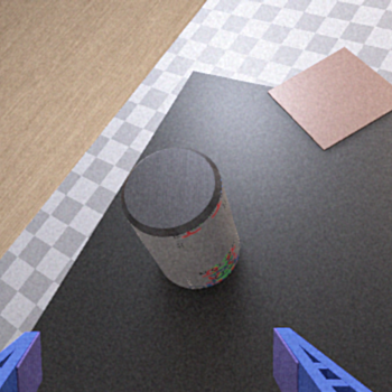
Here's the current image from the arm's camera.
Move the end effector until it points at the tile — how far in each direction, sideways and vertical? Give it in cm.
About 17.7 centimeters to the right and 11.6 centimeters up.
whats the distance gripper tips -> the can
Give it in cm.
Something like 17.2 centimeters.
What forward advance puts the fingertips level with the tile? Give it in cm.
Still 32.6 centimeters.
